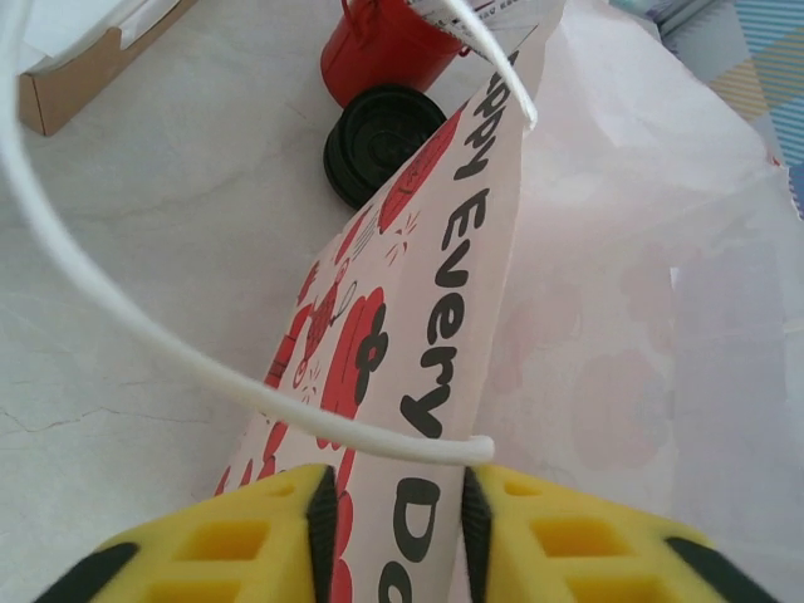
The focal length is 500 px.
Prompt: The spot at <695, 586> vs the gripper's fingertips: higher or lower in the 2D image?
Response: lower

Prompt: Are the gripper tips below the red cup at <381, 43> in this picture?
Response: yes

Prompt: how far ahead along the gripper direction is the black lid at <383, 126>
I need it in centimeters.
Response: 32.9

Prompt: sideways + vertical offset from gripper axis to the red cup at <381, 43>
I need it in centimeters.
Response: 1.0 to the left; 8.6 up

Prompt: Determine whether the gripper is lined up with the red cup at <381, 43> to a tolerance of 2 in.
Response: no

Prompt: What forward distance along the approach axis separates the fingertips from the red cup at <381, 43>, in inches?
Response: 12.9

